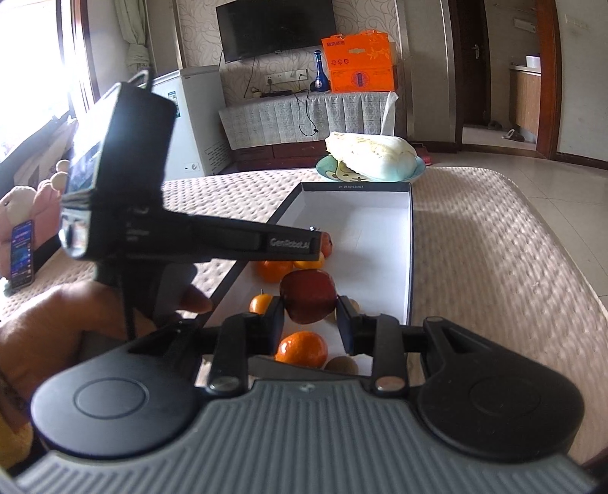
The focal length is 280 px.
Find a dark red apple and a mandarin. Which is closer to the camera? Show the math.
Dark red apple: at (309, 299), depth ≈ 12.8 cm
Mandarin: at (301, 347), depth ≈ 19.5 cm
Comparison: 12.8 < 19.5
Answer: dark red apple
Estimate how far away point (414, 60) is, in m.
1.671
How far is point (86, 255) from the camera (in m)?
0.090
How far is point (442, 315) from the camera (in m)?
0.238
